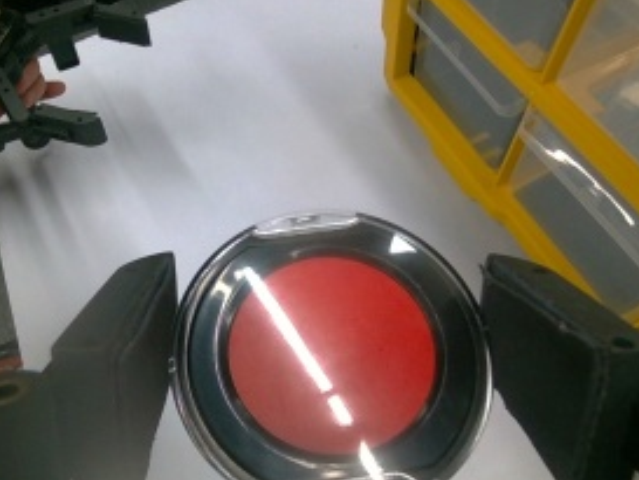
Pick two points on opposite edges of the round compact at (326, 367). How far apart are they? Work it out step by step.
Physical size ≈ 5.7 cm
Edges: (176, 367), (488, 367)
Apparent size = 488 − 176 = 312 px
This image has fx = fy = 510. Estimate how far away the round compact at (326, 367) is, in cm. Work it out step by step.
Distance = focal length × physical size ÷ apparent size = 510 × 5.7 ÷ 312 = 9.3 cm
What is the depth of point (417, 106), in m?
0.393
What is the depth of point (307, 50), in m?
0.468
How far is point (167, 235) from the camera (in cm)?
39.5
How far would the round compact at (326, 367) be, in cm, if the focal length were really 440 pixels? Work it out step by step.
Distance = focal length × physical size ÷ apparent size = 440 × 5.7 ÷ 312 = 8.0 cm
